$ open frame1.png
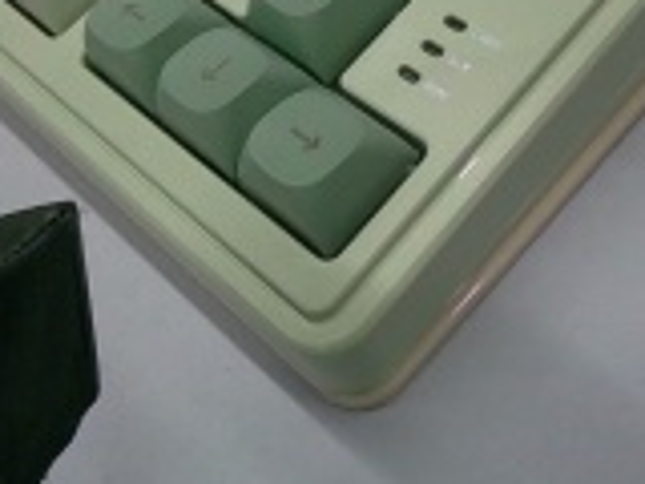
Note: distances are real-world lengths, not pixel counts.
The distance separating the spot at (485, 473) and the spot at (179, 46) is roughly 2.9 inches.
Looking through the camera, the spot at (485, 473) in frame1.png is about 4.6 inches away.
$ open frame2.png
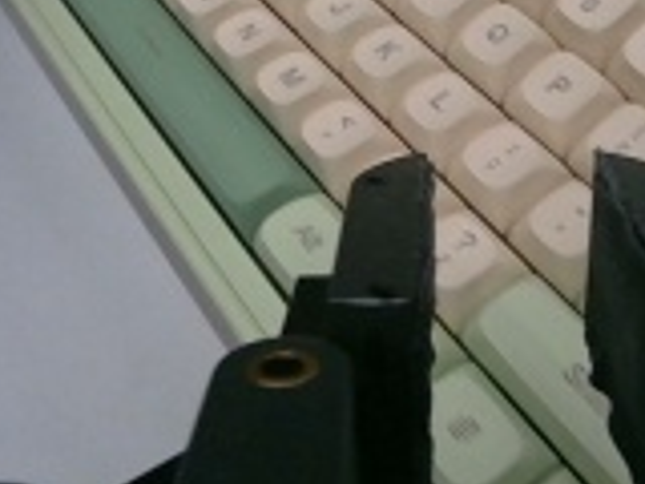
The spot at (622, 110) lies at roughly 6.2 inches from the camera.
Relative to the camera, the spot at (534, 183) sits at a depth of 6.2 inches.
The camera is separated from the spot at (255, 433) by 2.6 inches.
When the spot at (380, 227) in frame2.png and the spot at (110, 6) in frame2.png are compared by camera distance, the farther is the spot at (110, 6) in frame2.png.
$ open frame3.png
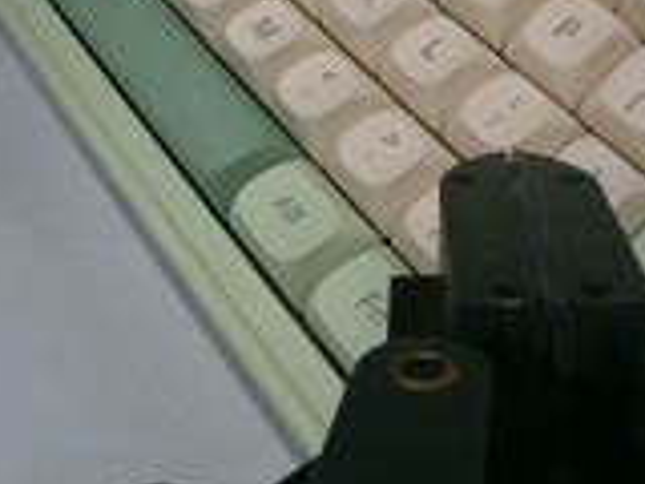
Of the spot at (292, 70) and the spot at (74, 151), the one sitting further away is the spot at (74, 151).
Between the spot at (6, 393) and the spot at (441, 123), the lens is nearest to the spot at (441, 123).
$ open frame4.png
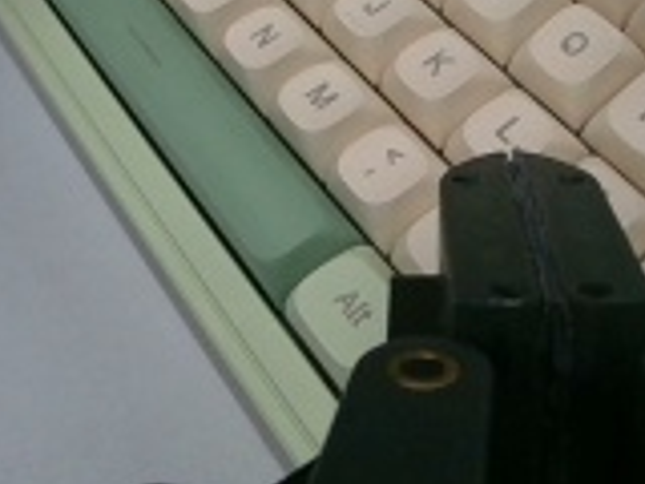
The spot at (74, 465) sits 6.6 inches from the camera.
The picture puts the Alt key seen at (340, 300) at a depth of 5.4 inches.
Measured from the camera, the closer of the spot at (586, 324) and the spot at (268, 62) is the spot at (586, 324).
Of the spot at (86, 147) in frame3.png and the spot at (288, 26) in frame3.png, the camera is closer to the spot at (288, 26) in frame3.png.
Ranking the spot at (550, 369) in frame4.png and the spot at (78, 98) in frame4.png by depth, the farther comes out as the spot at (78, 98) in frame4.png.
